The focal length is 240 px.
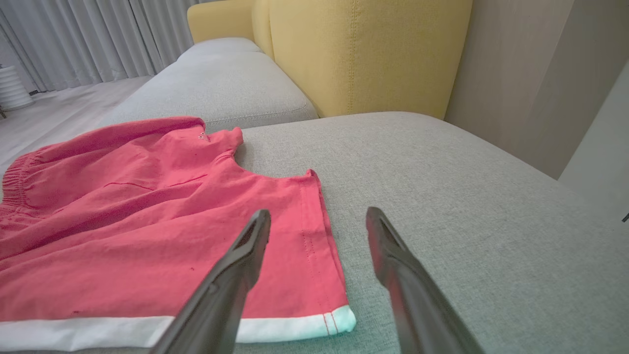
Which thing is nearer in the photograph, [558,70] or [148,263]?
[148,263]

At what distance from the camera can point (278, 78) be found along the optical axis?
30.52 inches

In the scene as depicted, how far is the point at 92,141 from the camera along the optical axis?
256mm

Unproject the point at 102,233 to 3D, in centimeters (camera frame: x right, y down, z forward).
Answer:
(-16.3, 2.8, 18.1)

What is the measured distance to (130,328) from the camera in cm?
13.8

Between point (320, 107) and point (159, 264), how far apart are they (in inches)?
24.23

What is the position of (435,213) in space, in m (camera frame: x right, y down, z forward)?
(0.104, 0.015, 0.210)

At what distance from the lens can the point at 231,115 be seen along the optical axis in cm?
56.1

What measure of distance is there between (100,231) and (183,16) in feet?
11.68

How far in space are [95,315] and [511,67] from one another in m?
0.70

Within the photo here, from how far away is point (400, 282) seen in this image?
0.07 m

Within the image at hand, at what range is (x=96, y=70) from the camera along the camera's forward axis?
9.003ft

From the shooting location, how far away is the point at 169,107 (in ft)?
1.88

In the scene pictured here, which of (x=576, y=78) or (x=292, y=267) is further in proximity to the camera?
(x=576, y=78)

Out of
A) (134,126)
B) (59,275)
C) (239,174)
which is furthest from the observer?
(134,126)

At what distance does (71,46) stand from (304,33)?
137.42 inches

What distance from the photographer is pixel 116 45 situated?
2673 mm

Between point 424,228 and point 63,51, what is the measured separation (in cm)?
409.6

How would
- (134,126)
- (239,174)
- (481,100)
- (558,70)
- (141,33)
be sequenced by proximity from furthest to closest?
(141,33), (481,100), (558,70), (134,126), (239,174)

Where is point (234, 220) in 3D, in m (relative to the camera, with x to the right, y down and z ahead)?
(-0.063, 0.018, 0.189)

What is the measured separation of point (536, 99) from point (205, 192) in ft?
1.97

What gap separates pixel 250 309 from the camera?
14.5 cm

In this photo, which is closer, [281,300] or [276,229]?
[281,300]
